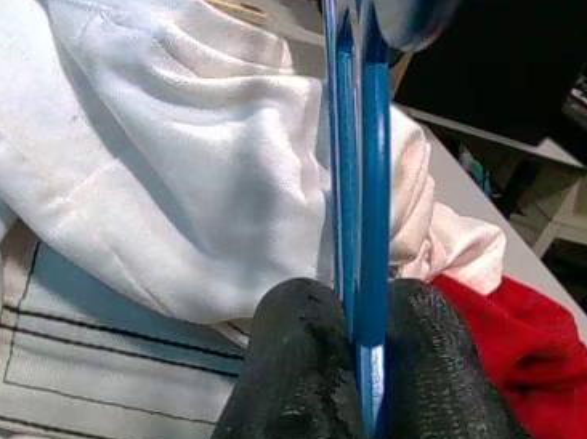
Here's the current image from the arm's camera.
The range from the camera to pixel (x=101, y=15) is 19 centimeters.
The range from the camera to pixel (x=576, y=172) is 106 centimeters.
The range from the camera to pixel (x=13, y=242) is 20 centimeters.
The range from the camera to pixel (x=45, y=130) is 19 centimeters.
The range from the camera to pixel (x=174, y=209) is 19 centimeters.
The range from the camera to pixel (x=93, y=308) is 20 centimeters.
